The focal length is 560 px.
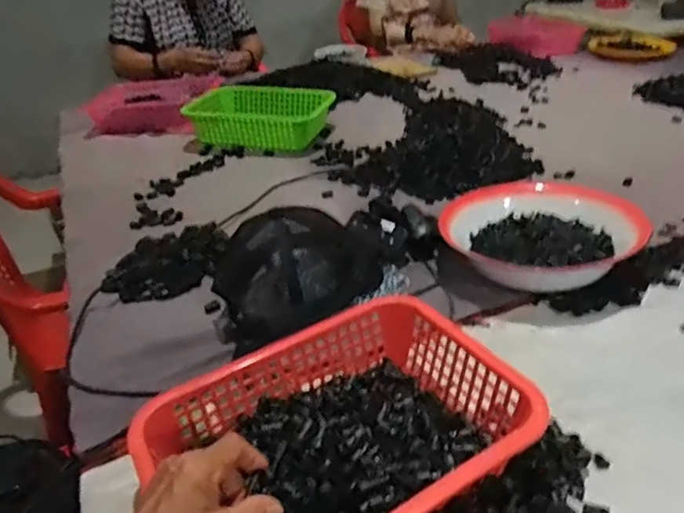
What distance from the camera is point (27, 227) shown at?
123.3 cm

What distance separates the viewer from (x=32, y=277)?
4.287 feet

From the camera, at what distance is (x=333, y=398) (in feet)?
1.73

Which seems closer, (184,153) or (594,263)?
(594,263)

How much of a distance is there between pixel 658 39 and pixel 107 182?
5.225 feet

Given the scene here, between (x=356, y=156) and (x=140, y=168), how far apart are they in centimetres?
42.8

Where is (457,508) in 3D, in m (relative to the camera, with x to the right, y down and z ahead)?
(0.087, 0.190, 0.424)

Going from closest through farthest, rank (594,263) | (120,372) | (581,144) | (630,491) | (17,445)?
(630,491) → (120,372) → (594,263) → (17,445) → (581,144)

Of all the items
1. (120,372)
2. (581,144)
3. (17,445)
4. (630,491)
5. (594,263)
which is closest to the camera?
(630,491)

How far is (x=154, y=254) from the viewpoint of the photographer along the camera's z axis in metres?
0.79

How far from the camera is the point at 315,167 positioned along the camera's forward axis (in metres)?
1.07

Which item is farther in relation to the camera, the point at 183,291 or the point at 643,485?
the point at 183,291

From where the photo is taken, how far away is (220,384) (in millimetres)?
506

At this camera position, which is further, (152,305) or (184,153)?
(184,153)

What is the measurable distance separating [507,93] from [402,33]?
647 mm

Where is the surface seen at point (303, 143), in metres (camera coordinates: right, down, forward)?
(-0.077, -0.229, 1.138)

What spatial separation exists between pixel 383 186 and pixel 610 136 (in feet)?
1.71

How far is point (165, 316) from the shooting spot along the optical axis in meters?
0.68

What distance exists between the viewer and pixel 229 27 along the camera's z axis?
1.86 metres

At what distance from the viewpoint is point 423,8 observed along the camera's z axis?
6.515 ft

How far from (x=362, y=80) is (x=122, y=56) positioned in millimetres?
725

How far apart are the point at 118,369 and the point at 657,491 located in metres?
0.54

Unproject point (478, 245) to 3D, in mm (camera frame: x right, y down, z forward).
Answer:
(192, -16, 789)
